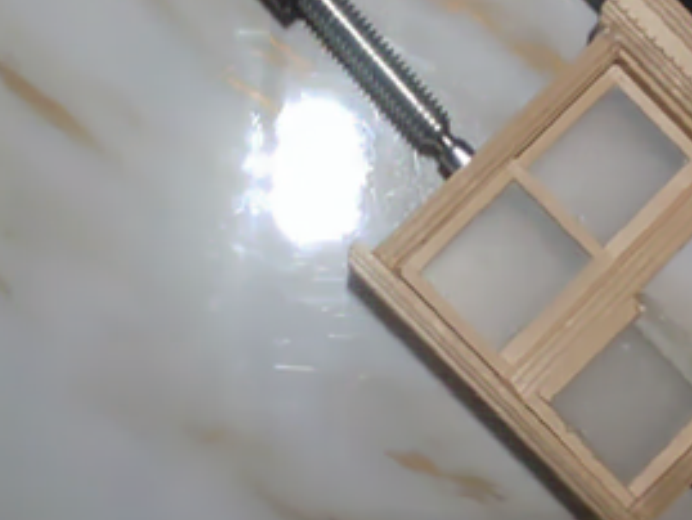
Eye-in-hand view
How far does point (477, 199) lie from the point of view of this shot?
409 mm
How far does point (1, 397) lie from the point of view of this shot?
424 mm
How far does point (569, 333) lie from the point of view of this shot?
401 mm
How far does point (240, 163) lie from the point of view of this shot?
433 mm
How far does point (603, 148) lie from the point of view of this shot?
424 mm
